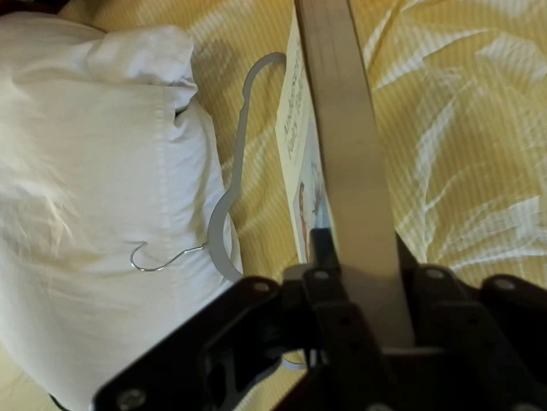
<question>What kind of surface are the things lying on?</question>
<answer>They are on a wrinkled yellow striped fabric that looks like bedding.</answer>
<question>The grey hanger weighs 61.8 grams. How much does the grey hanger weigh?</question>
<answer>61.8 grams</answer>
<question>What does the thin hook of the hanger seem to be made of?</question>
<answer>Metal</answer>
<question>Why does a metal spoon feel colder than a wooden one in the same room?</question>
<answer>Metal conducts heat away from your hand faster than wood does.</answer>
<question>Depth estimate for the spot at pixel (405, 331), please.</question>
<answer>0.126 m</answer>
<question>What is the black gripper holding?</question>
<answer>A thick book</answer>
